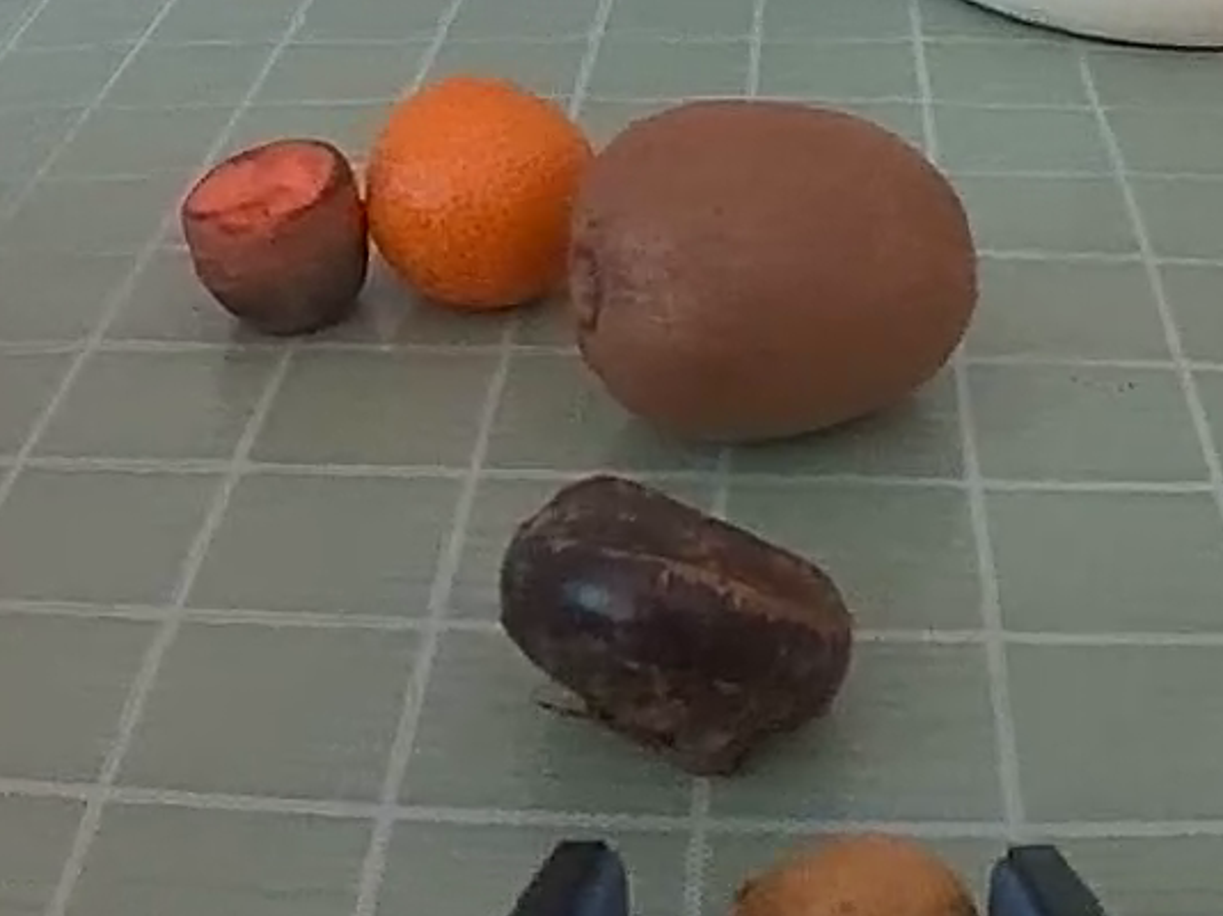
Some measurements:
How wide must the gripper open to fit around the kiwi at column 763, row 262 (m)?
~0.059 m
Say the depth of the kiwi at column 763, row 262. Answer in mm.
~232 mm
